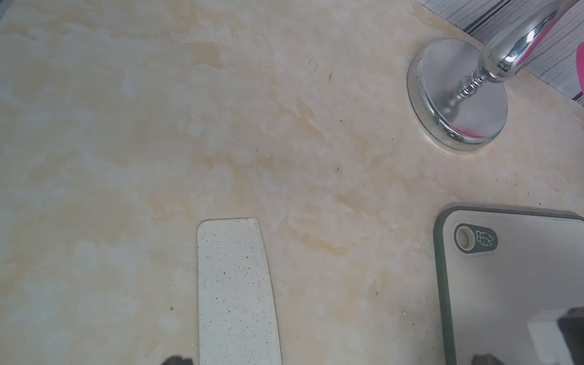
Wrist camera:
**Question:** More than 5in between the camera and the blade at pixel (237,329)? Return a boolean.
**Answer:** True

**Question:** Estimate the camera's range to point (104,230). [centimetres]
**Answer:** I'd estimate 25cm.

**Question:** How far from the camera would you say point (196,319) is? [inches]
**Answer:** The depth is 10in.

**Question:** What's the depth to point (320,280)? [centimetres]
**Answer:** 28cm, roughly.

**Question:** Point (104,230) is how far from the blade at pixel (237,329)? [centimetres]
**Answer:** Estimated: 13cm.

